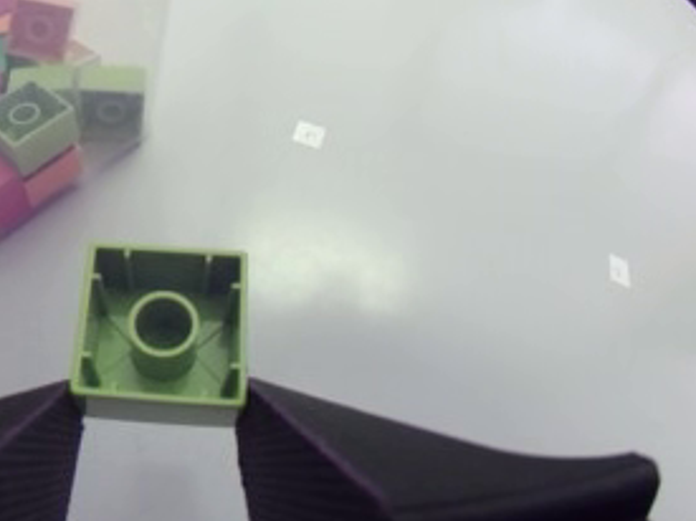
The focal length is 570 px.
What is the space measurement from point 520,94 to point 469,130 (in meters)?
0.069

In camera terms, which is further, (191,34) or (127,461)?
(191,34)

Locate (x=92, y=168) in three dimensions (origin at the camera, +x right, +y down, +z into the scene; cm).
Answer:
(-11.5, -4.3, 24.0)

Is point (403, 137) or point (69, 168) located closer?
point (69, 168)

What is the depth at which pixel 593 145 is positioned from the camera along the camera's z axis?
369 mm

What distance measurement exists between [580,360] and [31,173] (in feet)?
0.873

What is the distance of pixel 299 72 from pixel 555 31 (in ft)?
0.855

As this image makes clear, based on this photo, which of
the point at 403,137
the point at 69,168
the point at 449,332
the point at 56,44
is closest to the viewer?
the point at 56,44

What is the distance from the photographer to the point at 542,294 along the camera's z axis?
0.931 feet

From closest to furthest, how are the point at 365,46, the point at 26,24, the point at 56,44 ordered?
the point at 26,24 < the point at 56,44 < the point at 365,46

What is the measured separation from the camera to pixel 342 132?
306mm

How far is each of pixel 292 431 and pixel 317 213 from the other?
0.661 ft

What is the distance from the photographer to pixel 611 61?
17.73 inches

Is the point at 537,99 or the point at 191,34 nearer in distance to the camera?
the point at 191,34

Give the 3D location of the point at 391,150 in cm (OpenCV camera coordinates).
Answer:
(2.5, -5.8, 30.8)

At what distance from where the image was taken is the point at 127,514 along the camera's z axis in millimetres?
177

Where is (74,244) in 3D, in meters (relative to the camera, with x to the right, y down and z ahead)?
(-0.117, -0.007, 0.227)

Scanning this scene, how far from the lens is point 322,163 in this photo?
0.290 metres

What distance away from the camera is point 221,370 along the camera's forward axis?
0.109m

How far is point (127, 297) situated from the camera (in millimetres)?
111

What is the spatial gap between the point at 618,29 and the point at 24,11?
544 millimetres

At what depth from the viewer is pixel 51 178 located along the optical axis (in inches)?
8.50
